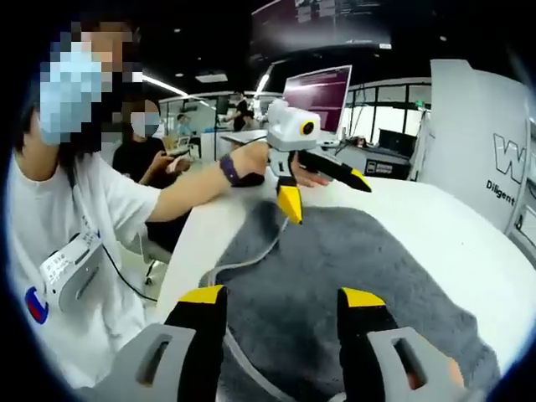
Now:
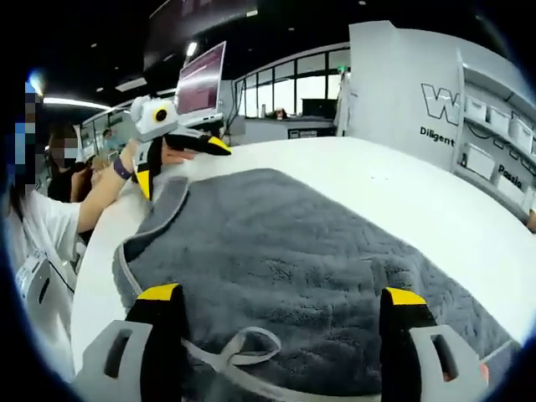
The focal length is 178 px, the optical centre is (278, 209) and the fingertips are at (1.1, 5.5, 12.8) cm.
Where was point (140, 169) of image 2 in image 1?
[281, 182]
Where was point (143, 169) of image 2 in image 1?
[286, 183]
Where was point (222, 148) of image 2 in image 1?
[365, 184]
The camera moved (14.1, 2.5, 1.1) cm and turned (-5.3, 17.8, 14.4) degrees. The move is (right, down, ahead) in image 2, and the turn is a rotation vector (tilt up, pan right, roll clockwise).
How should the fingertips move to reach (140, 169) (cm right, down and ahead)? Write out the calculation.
Match in image 1: (281, 182)
Lens distortion: too large to triangulate
Estimated depth ≈ 20.6 cm
Right of the camera ≈ -21.1 cm
Down from the camera ≈ -6.1 cm
From the fingertips = (right, down, depth) − fingertips = (-21.1, -6.1, 20.6) − (1.1, 5.5, 12.8) = (-22.2, -11.6, 7.8) cm
Between the fingers? no
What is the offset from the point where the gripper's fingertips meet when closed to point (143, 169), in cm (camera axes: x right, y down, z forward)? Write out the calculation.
Match in image 1: (286, 183)
Lens distortion: too large to triangulate
Estimated depth ≈ 20.7 cm
Right of the camera ≈ -20.4 cm
Down from the camera ≈ -6.1 cm
From the fingertips = (right, down, depth) − fingertips = (-20.4, -6.1, 20.7) − (1.1, 5.5, 12.8) = (-21.5, -11.6, 7.9) cm
Between the fingers? no
